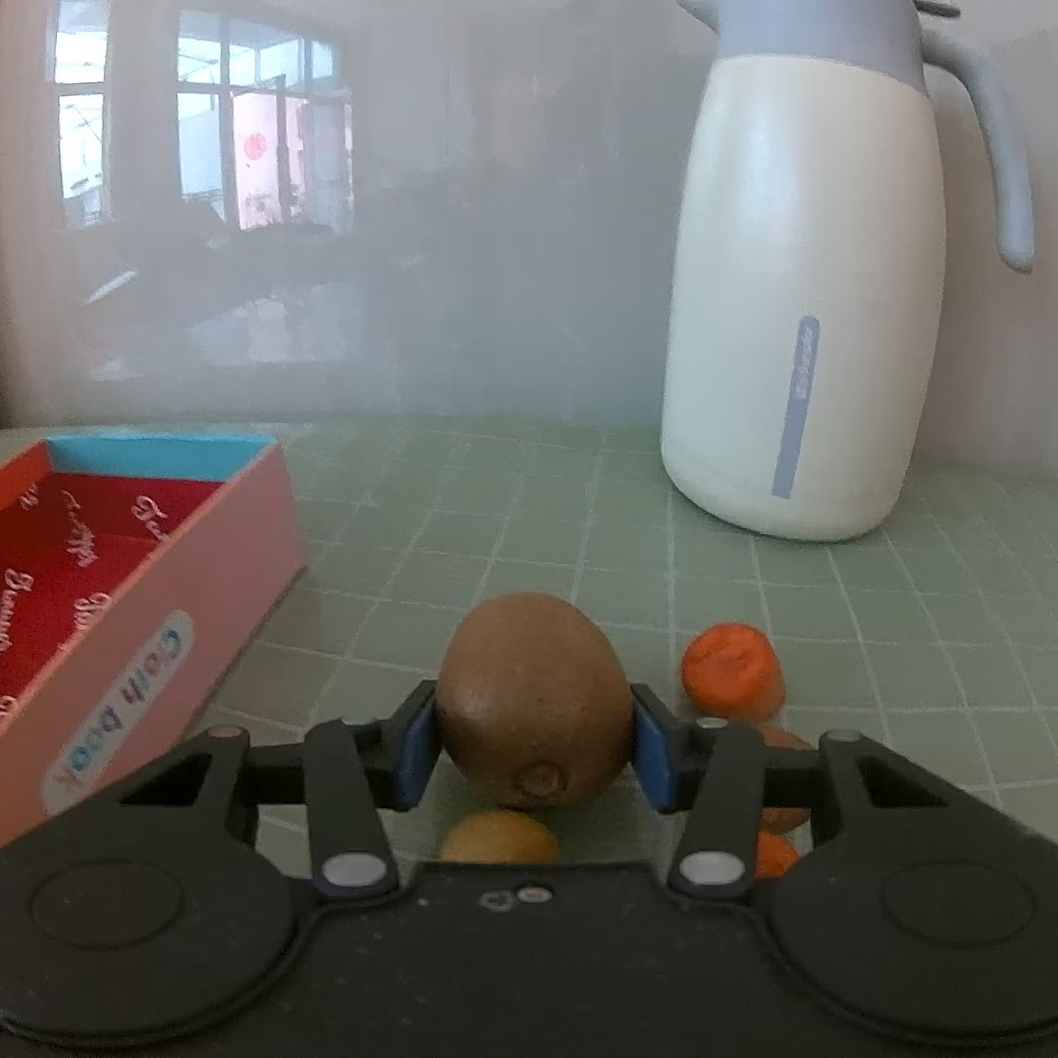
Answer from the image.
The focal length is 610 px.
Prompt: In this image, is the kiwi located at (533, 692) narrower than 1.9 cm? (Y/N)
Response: N

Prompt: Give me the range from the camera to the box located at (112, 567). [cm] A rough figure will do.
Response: approximately 24 cm

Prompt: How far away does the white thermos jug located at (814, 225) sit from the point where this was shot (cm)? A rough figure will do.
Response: approximately 19 cm

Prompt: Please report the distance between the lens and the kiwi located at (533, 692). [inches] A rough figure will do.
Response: approximately 5 in

